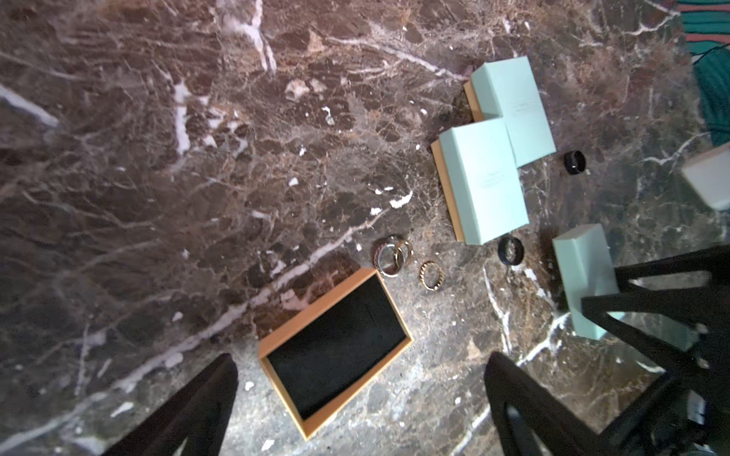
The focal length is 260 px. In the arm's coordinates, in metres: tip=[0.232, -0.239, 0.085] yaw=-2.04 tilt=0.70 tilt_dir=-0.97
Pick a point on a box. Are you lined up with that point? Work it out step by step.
Box: pixel (333, 347)
Going straight down, the gripper lands at: (323, 330)
Gap right in the image ≈ 0.005 m
Gap up in the image ≈ -0.011 m
Image right, in the arm's axes = (cos(yaw), sin(yaw)) = (cos(-2.04), sin(-2.04)) = (-0.452, -0.892)
Image up, in the arm's axes = (-sin(yaw), cos(yaw)) = (0.892, -0.452)
Move = gap right × image right + gap up × image up = 0.005 × (-0.452, -0.892) + (-0.011) × (0.892, -0.452) = (-0.012, 0.001) m
Target = tip + move = (0.232, -0.239) + (-0.012, 0.001) = (0.220, -0.238) m
Length of the move = √((-0.012)² + 0.001²) = 0.012 m
Lined up (within 0.02 m)? 0.012 < 0.02, so yes
